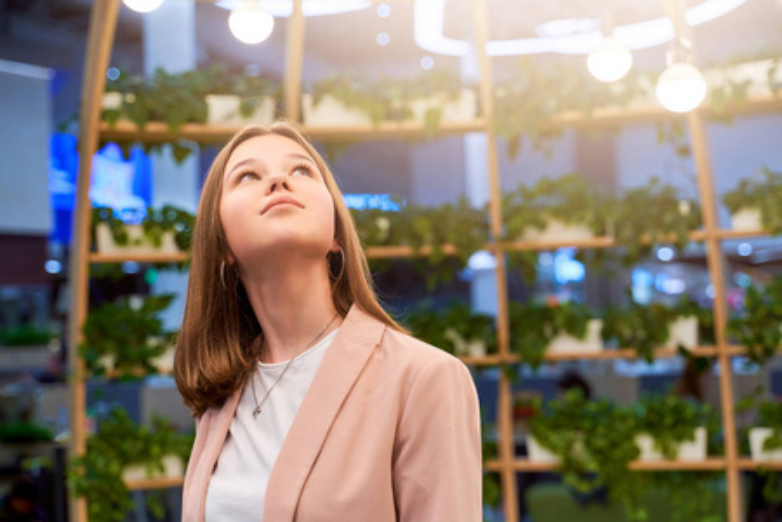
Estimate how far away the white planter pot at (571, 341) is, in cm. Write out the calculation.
Opposite edges: (547, 348), (603, 344)
Physical span ≈ 24.8 cm
Apparent span = sqrt((603 - 547)^2 + (348 - 344)^2) = 56 px
Focal length ≈ 890 px
Depth = focal length * physical span / apparent span = 890 * 24.8 / 56 = 394.1 cm
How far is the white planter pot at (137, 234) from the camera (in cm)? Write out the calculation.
Opposite edges: (95, 238), (174, 239)
Physical span ≈ 34.5 cm
Apparent span = sqrt((174 - 95)^2 + (239 - 238)^2) = 79 px
Depth = focal length * physical span / apparent span = 890 * 34.5 / 79 = 388.7 cm
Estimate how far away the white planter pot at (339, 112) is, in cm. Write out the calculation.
Opposite edges: (302, 116), (368, 116)
Physical span ≈ 29.3 cm
Apparent span = 368 - 302 = 66 px
Depth = focal length * physical span / apparent span = 890 * 29.3 / 66 = 395.1 cm
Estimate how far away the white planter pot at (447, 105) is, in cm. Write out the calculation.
Opposite edges: (412, 113), (477, 102)
Physical span ≈ 29.2 cm
Apparent span = sqrt((477 - 412)^2 + (113 - 102)^2) = 66 px
Depth = focal length * physical span / apparent span = 890 * 29.2 / 66 = 393.8 cm
